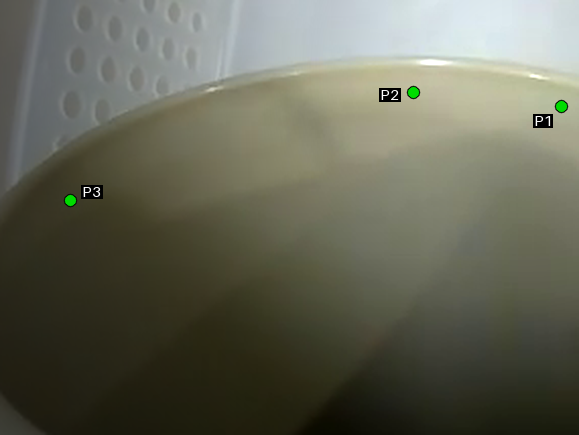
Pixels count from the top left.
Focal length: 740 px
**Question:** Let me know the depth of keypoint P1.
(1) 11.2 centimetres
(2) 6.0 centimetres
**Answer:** (1)

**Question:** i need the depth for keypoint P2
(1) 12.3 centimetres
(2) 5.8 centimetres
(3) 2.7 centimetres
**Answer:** (1)

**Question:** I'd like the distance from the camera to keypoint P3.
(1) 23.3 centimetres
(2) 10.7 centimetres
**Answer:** (2)

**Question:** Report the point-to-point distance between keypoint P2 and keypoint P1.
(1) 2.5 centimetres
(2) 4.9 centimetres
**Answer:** (1)

